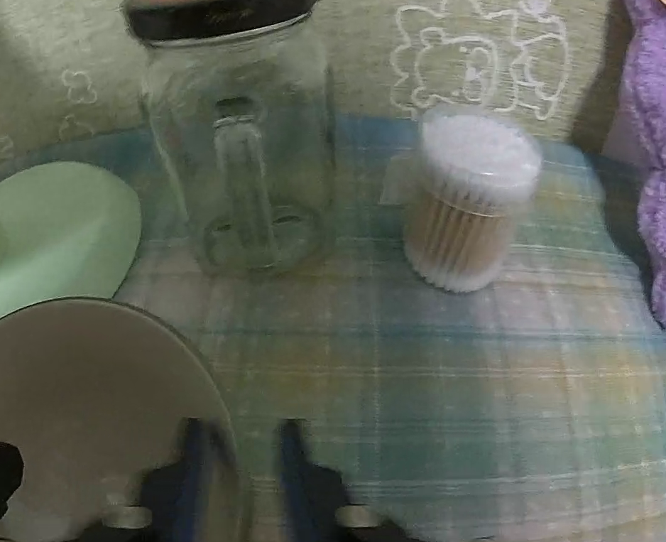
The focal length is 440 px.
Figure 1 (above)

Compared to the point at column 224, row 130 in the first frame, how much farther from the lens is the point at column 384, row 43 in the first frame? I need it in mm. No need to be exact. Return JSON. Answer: {"value_mm": 115}
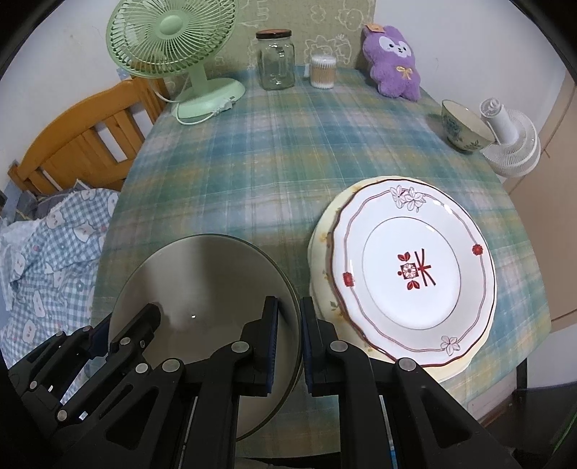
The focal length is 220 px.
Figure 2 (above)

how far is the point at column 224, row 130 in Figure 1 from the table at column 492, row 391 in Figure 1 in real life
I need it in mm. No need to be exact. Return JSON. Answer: {"value_mm": 153}
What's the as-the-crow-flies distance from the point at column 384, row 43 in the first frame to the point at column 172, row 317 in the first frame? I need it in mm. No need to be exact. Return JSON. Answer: {"value_mm": 208}
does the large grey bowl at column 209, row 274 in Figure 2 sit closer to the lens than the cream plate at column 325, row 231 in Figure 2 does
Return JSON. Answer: {"value": true}
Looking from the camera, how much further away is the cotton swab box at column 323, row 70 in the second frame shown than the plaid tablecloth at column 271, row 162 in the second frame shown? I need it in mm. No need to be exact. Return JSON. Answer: {"value_mm": 70}
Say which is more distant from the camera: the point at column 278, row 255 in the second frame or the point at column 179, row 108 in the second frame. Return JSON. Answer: {"value": "point at column 179, row 108 in the second frame"}
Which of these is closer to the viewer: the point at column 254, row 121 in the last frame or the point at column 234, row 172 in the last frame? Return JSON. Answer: {"value": "point at column 234, row 172 in the last frame"}
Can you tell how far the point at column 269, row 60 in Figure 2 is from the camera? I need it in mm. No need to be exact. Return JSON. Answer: {"value_mm": 321}
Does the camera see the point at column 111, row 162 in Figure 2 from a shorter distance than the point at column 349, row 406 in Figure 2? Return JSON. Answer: {"value": false}
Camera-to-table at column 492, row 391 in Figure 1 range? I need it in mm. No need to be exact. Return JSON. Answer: {"value_mm": 183}
